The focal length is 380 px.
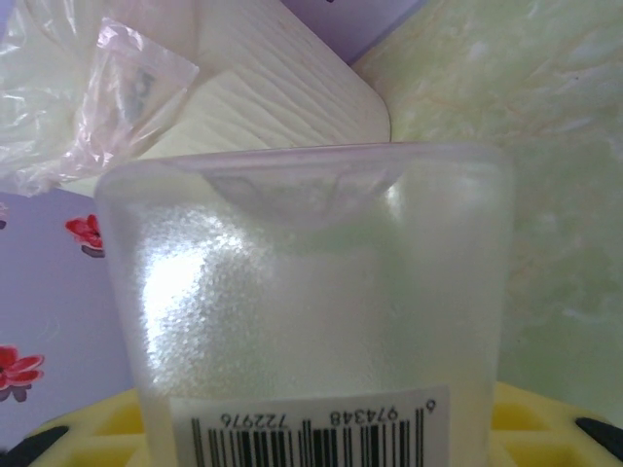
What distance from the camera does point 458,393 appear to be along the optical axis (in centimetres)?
6.0

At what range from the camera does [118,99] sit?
0.234m

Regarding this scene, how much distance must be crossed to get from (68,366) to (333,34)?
678mm

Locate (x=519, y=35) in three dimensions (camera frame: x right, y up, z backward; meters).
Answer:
(0.171, 0.166, -0.313)

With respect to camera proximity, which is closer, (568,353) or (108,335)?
(568,353)

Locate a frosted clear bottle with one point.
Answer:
(311,293)

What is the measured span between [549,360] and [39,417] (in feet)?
2.364

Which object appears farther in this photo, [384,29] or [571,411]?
[384,29]

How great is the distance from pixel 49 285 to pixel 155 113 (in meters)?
0.577

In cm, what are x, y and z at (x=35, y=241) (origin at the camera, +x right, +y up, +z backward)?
(-49.9, -1.4, -67.1)

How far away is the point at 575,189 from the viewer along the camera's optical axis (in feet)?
0.795

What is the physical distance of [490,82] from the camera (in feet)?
1.051

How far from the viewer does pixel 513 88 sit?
0.301 meters

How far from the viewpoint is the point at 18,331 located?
0.614m

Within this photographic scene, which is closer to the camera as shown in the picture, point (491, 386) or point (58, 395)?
point (491, 386)

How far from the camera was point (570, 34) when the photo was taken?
279 mm

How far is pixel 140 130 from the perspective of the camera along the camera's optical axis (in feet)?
0.826
